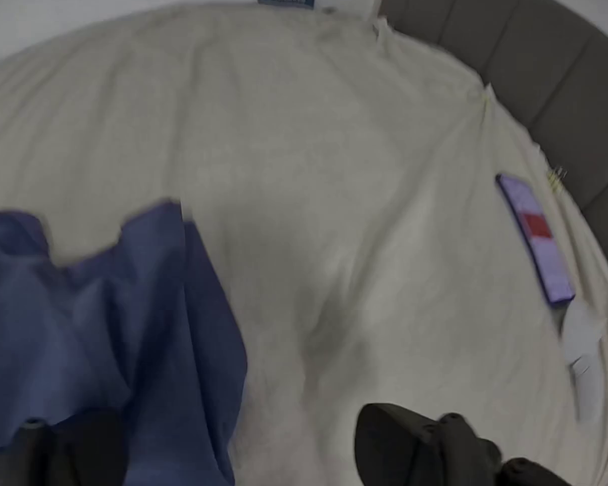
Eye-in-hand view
Say the depth of the surface at column 412, row 437. Roughly is fine.

69 mm from the camera.

Give the depth of the surface at column 459, row 313 relative to the camera. Roughly is fine.

Around 197 mm.

So how far away from us is the surface at column 205, row 260 in this picture? Roughly is fine.

The camera is 165 mm from the surface at column 205, row 260.

